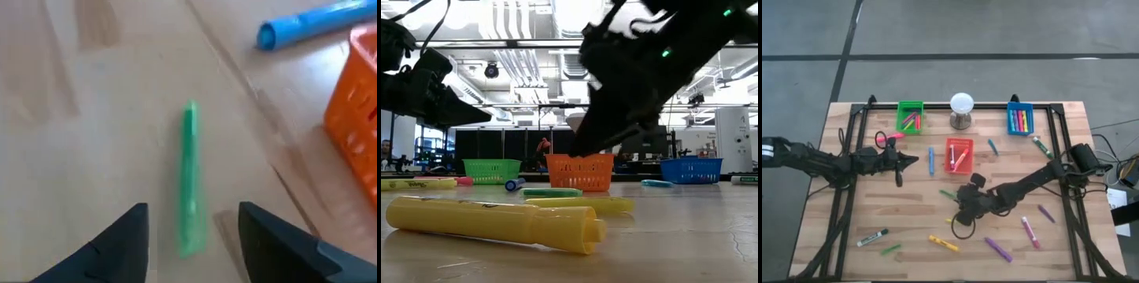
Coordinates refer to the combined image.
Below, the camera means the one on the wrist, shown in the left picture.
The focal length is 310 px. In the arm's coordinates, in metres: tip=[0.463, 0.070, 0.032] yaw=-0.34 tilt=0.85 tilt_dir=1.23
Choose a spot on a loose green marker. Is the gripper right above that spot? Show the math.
Loose green marker: pixel (191, 178)
Where the gripper would land: (192, 246)
Error right in the picture ≈ 0.000 m
Error up in the picture ≈ 0.035 m
Picture right, in the arm's axes = (cos(yaw), sin(yaw)) = (cos(-0.34), sin(-0.34)) = (0.943, -0.333)
Picture up, in the arm's axes = (-sin(yaw), cos(yaw)) = (0.333, 0.943)
Move = error right * picture right + error up * picture up = 0.000 * (0.943, -0.333) + 0.035 * (0.333, 0.943) = (0.012, 0.033) m
Target = tip + move = (0.463, 0.070) + (0.012, 0.033) = (0.475, 0.103) m
Distance to move = sqrt(0.012^2 + 0.033^2) = 0.035 m
Lined up (within 0.02 m)? 0.035 >= 0.02, so no
